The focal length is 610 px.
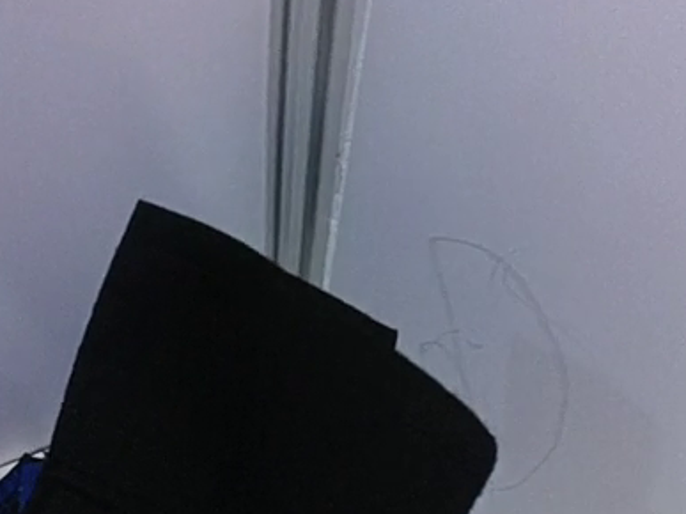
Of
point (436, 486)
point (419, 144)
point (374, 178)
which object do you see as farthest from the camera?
point (374, 178)

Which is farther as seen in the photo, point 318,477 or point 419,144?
point 419,144

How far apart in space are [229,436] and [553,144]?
0.497ft

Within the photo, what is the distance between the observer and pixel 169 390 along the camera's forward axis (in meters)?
0.107

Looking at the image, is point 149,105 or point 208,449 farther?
point 149,105

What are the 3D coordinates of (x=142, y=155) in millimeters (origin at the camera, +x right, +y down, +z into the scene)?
(-104, -54, 305)

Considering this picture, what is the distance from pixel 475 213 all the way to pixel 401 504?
16.8 cm

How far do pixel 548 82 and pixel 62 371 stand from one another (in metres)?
0.342

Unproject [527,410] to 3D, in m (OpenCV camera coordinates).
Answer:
(0.081, 0.066, 0.255)

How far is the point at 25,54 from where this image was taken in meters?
0.232

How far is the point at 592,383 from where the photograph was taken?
0.214 meters

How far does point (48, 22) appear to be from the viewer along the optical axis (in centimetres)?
22.9

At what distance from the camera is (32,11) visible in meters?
0.221

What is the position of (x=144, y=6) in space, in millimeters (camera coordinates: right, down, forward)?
(-88, -114, 250)

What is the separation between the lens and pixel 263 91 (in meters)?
0.318

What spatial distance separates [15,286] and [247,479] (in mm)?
266

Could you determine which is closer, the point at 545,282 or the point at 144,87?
the point at 545,282

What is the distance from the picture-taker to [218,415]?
10.7cm

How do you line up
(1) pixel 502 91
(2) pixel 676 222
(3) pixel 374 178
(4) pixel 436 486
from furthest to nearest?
(3) pixel 374 178, (1) pixel 502 91, (2) pixel 676 222, (4) pixel 436 486

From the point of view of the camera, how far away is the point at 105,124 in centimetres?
28.0

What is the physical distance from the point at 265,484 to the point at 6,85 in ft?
0.731

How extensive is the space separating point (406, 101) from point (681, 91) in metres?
0.139

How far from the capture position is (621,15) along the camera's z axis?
15.9 centimetres
